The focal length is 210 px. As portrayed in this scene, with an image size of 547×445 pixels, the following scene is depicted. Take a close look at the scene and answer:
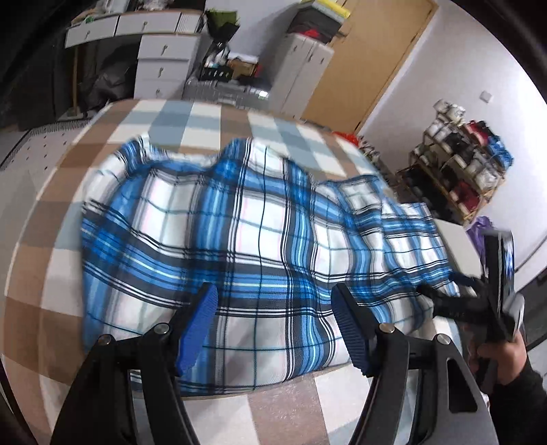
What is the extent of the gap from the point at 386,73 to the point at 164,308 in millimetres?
2204

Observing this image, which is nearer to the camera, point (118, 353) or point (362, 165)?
point (118, 353)

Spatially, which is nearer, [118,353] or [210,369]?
[118,353]

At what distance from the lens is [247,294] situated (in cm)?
14.6

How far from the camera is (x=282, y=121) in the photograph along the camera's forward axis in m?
0.48

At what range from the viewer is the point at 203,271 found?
146 millimetres

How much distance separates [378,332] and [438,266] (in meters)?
0.35

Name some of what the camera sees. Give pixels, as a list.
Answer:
- wooden door (369, 62)
- checked tablecloth (58, 218)

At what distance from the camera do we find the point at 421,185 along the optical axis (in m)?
1.10

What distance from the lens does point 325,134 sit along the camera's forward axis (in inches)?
20.91

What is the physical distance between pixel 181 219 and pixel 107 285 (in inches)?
3.06

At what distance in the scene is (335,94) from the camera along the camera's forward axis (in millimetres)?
1483

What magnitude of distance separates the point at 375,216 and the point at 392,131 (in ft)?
5.68

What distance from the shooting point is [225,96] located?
34.57 inches

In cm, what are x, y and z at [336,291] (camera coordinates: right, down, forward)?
(3.3, 3.0, 10.4)

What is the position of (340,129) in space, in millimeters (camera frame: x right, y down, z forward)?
(662, -1022, 1805)

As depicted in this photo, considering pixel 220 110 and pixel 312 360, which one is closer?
pixel 312 360

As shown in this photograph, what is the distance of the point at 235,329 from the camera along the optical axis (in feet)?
0.43
